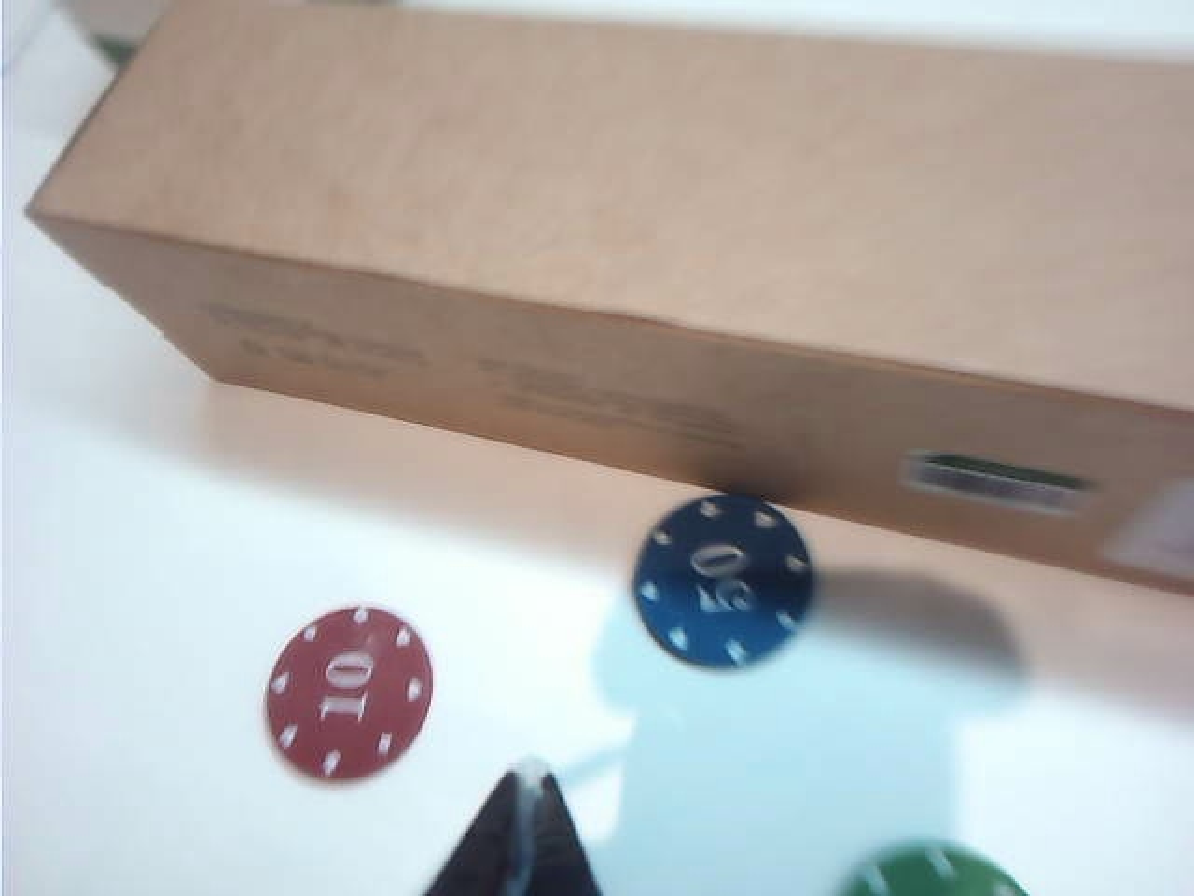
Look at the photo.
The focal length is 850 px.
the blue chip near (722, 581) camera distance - 7.2 in
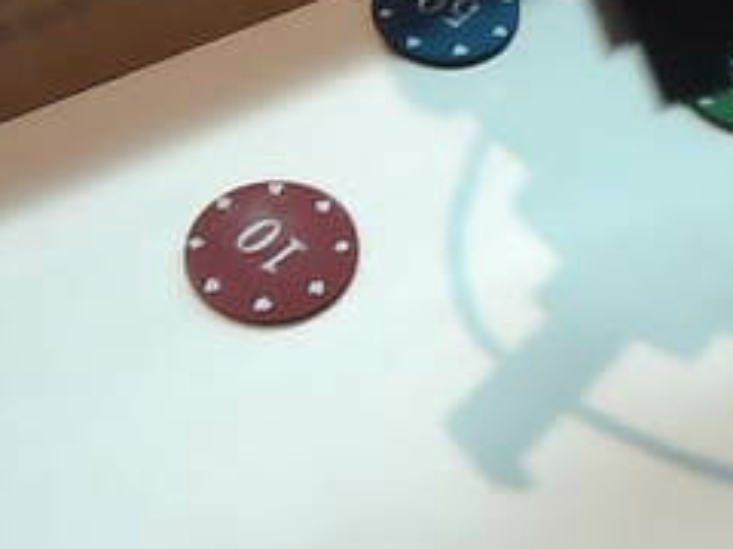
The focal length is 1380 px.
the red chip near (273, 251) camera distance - 12.2 in
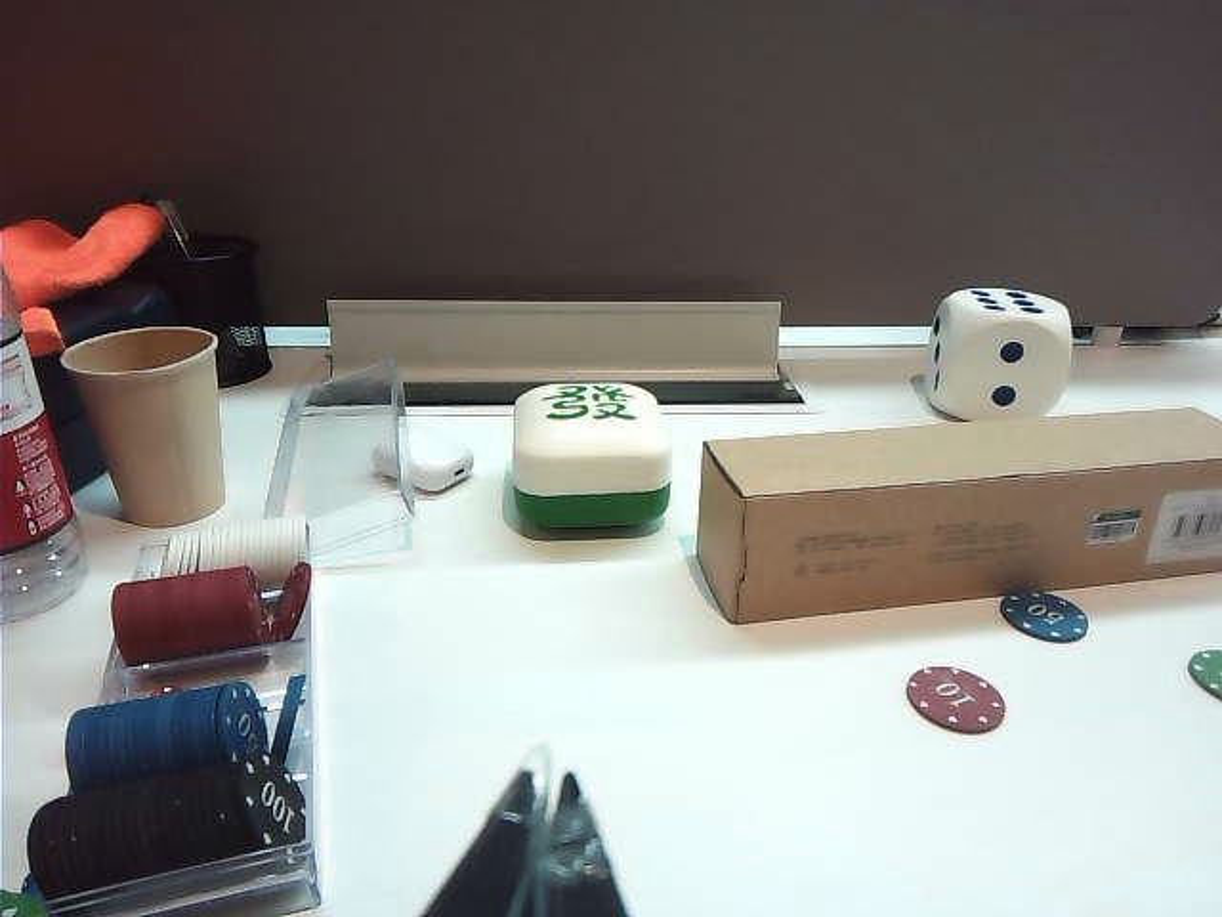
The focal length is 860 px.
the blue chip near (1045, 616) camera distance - 16.3 in
